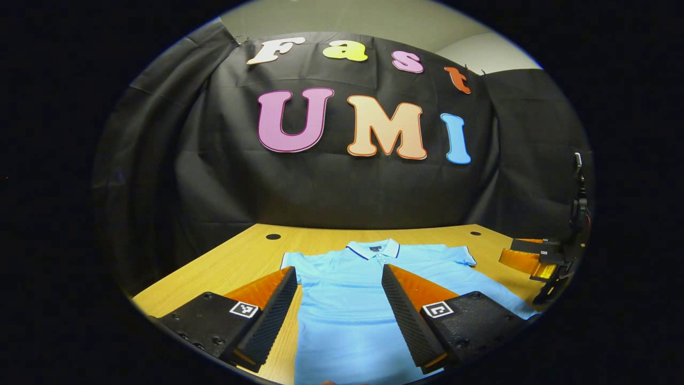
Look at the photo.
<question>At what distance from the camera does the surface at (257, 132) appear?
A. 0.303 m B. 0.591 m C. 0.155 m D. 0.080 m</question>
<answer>B.</answer>
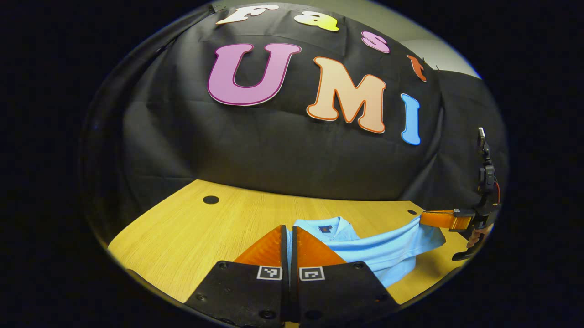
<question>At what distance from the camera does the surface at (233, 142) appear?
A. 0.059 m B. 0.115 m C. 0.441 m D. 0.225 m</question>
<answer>C.</answer>
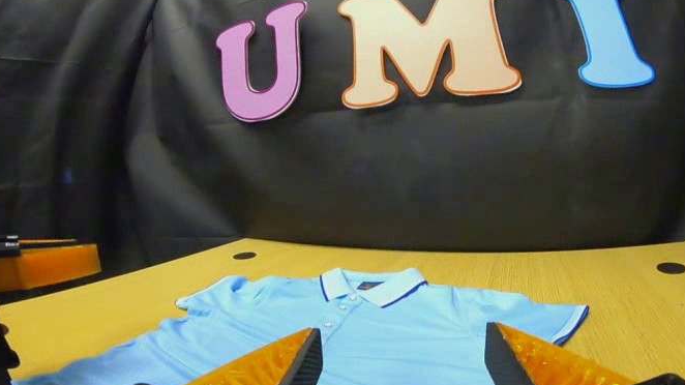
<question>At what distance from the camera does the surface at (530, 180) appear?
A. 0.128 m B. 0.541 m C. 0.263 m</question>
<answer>B.</answer>
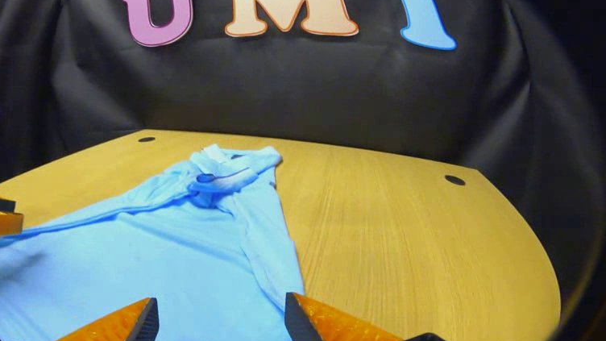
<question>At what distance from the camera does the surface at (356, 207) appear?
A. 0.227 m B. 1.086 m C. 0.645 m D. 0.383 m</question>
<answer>D.</answer>
